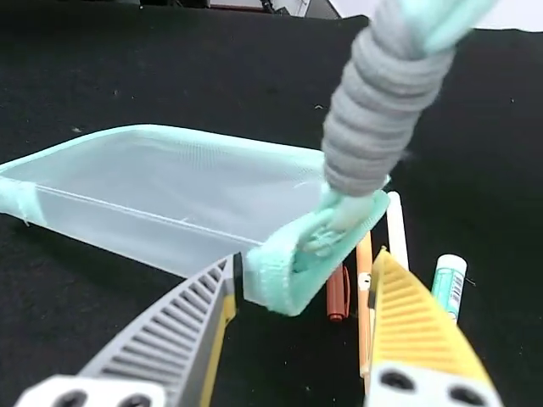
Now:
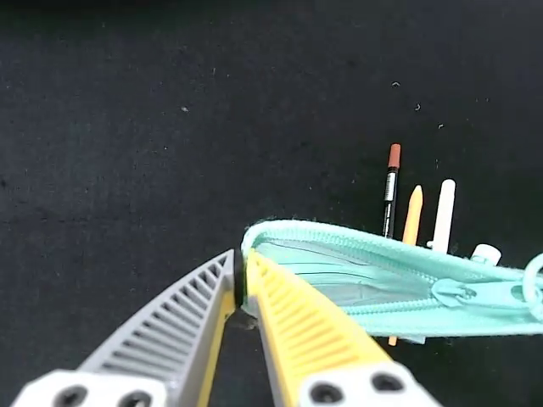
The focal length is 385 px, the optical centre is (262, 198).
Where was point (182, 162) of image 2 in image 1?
hidden
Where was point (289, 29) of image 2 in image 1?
[208, 86]
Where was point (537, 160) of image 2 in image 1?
[473, 201]
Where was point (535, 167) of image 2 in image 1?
[473, 208]
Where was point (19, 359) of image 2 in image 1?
out of view
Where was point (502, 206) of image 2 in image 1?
[453, 247]
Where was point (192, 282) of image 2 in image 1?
on the gripper
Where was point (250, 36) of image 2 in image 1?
[166, 90]
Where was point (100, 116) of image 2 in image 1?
out of view
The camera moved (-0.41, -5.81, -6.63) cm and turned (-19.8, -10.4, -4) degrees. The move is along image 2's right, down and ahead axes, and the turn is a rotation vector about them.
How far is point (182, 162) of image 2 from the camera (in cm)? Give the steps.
Same point in image 1: hidden, so can't triangulate
Estimated depth ≈ 33.1 cm
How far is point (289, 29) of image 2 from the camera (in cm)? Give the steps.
Same point in image 1: (208, 86)
Lens distortion: small
Corrected for the turn = (208, 86) rotated by (19.8, 10.4, 4) degrees = (290, -82)
Shift in y = -82 − 29 = -111 px
Pixels from centre = -82 − 198 = -280 px
Depth = (focal length × move down − pixels from centre × move ahead) ÷ shift = (385 × (-5.81) − (-280) × (-6.63)) ÷ (-111) = (-2236.85 − 1856.4) ÷ (-111) = -4093.25 ÷ (-111) = 36.9 cm
